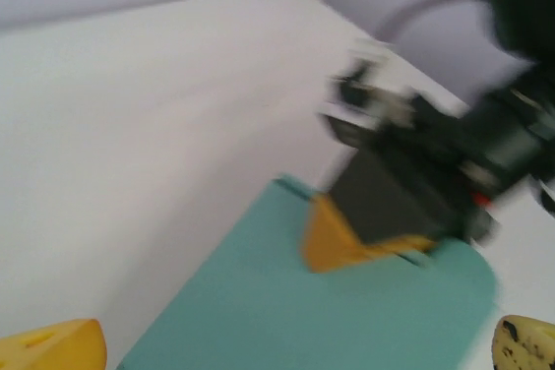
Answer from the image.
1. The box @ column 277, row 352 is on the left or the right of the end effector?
That's left.
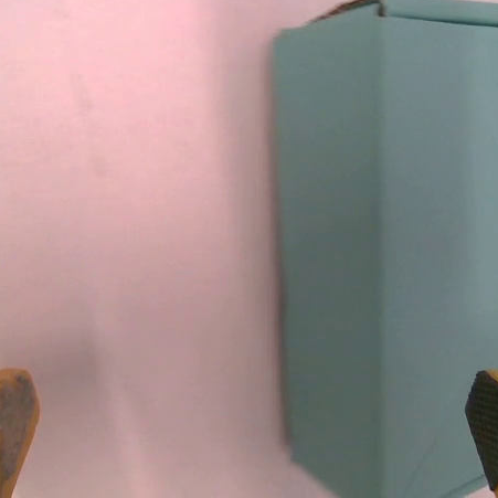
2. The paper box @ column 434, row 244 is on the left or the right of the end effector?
That's right.
